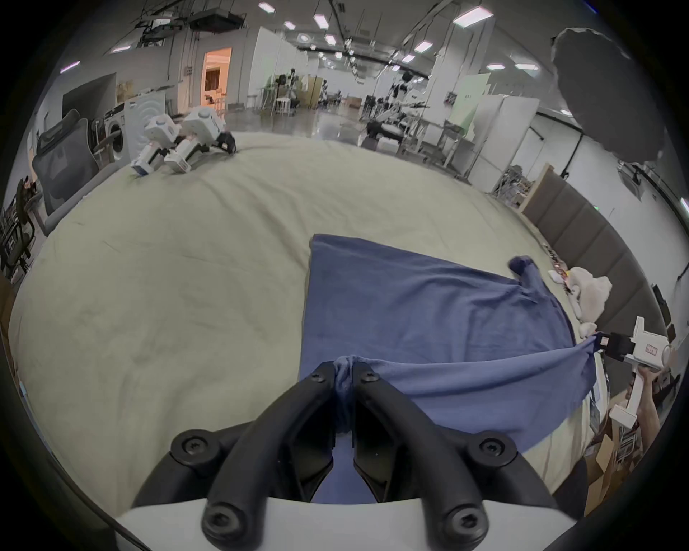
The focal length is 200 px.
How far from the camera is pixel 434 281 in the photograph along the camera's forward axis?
0.306 metres

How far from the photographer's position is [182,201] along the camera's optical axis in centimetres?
31.1

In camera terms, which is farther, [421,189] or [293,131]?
[293,131]

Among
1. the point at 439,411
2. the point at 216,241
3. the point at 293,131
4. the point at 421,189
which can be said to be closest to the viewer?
the point at 439,411

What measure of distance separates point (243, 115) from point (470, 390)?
6.181 meters

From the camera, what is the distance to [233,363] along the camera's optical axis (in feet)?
0.549

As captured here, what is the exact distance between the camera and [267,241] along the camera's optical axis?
286 mm

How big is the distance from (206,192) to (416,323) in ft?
1.518

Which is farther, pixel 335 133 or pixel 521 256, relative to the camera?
pixel 335 133

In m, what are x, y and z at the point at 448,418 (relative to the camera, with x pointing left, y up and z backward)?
(-0.105, -0.145, -0.156)

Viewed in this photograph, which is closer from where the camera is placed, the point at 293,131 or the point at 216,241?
the point at 216,241

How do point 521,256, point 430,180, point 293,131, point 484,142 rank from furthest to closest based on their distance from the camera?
point 293,131 > point 484,142 > point 430,180 > point 521,256

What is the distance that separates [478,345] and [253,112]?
6.583 meters

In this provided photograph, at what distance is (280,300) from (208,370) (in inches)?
4.42

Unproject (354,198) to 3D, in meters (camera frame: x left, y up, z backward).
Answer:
(-0.020, 0.173, -0.431)

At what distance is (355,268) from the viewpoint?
0.930 feet

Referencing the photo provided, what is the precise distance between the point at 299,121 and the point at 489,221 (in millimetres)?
4782

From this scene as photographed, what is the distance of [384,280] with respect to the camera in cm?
28.1

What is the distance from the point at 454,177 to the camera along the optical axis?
293.2cm

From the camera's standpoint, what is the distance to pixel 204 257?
240 mm

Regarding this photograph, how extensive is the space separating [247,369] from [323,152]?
0.701 m

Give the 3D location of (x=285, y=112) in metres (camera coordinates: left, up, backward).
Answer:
(1.534, 4.187, -3.956)

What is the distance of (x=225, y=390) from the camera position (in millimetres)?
148
